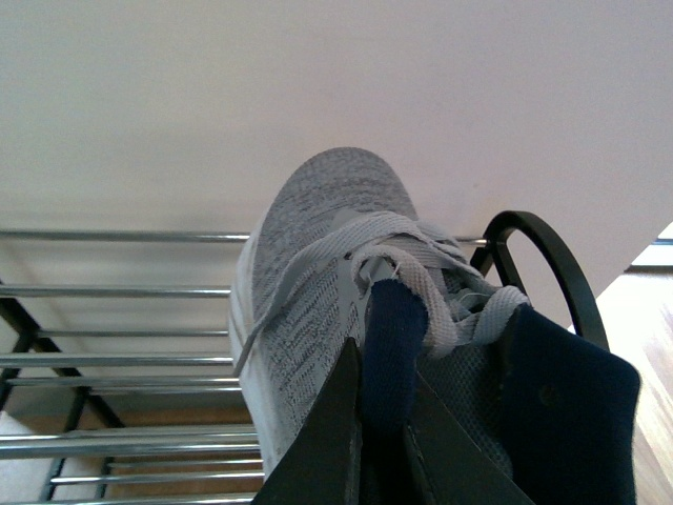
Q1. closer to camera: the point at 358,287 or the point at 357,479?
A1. The point at 357,479.

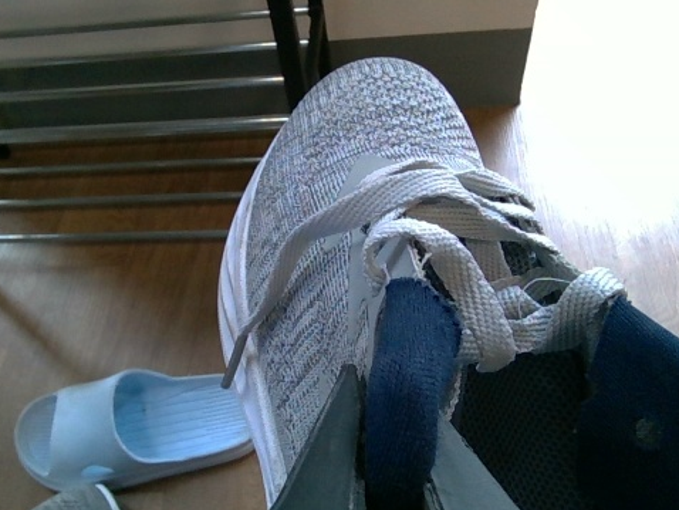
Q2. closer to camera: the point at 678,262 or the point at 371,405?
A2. The point at 371,405.

